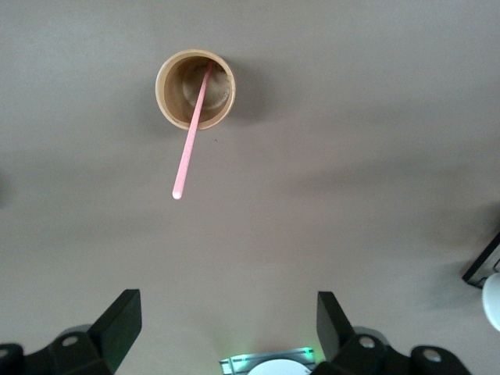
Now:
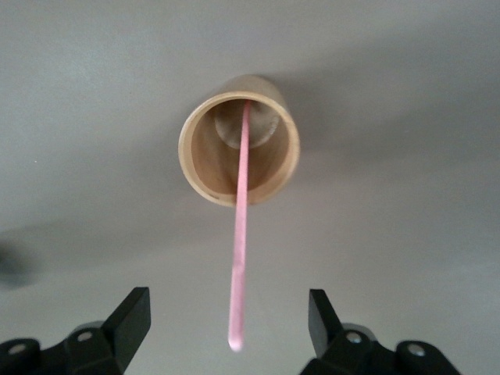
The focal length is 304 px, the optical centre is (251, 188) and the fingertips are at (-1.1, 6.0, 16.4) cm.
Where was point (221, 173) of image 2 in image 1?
[182, 114]
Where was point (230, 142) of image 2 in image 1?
[191, 102]
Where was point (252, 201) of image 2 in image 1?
[201, 128]
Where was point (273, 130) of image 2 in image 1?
[224, 98]
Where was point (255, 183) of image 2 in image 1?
[205, 119]
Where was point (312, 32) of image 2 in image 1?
[261, 32]
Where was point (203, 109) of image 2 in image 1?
[175, 58]
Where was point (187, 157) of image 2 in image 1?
[160, 90]
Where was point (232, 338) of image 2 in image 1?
[174, 192]
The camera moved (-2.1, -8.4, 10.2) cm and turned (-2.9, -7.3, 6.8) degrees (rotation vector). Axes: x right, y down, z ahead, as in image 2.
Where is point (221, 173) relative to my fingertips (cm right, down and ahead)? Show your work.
Same point in image 1: (182, 114)
Lens distortion: small
Without the rotation = (182, 114) rotated by (2.9, 7.3, -6.8) degrees = (212, 106)
Disparity in y = 106 - 173 = -67 px
Pixels from centre = 106 - 188 = -82 px
Depth = (focal length * move down - pixels from centre * move ahead) / disparity = (304 * (-8.4) - (-82) * 10.2) / (-67) = (-2553.6 - (-836.4)) / (-67) = -1717.2 / (-67) = 25.6 cm
Right of the camera = (x - centre x) * depth / focal length = (221 - 251) * 25.6 / 304 = -2.5 cm
Down from the camera = (y - centre y) * depth / focal length = (173 - 188) * 25.6 / 304 = -1.3 cm
Offset = (right, down, depth) - fingertips = (-2.5, -1.3, 25.6) - (-1.1, 6.0, 16.4) = (-1.4, -7.3, 9.2) cm
Would closing now pinch that exact spot? no
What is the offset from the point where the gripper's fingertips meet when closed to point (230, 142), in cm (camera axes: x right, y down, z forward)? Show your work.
Same point in image 1: (191, 102)
Lens distortion: small
Without the rotation = (191, 102) rotated by (2.9, 7.3, -6.8) degrees = (219, 92)
Disparity in y = 92 - 142 = -50 px
Pixels from centre = 92 - 188 = -96 px
Depth = (focal length * move down - pixels from centre * move ahead) / disparity = (304 * (-8.4) - (-96) * 10.2) / (-50) = (-2553.6 - (-979.2)) / (-50) = -1574.4 / (-50) = 31.5 cm
Right of the camera = (x - centre x) * depth / focal length = (230 - 251) * 31.5 / 304 = -2.2 cm
Down from the camera = (y - centre y) * depth / focal length = (142 - 188) * 31.5 / 304 = -4.8 cm
Offset = (right, down, depth) - fingertips = (-2.2, -4.8, 31.5) - (-1.1, 6.0, 16.4) = (-1.1, -10.8, 15.1) cm
Would closing now pinch that exact spot? no
